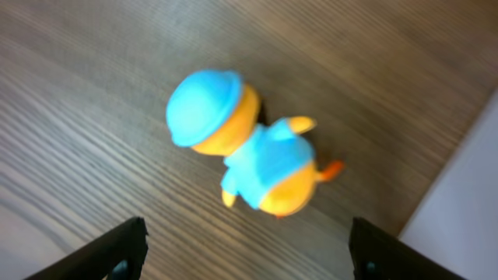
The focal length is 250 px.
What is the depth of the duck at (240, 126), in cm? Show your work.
Physical span ≈ 10.1 cm
Edges: (195, 72), (305, 205)
Span in the image = sqrt((305 - 195)^2 + (205 - 72)^2) = 173 px
Depth = focal length * physical span / span in the image = 250 * 10.1 / 173 = 14.6 cm
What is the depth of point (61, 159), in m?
0.195
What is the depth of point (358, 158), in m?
0.182
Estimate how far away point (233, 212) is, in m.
0.197
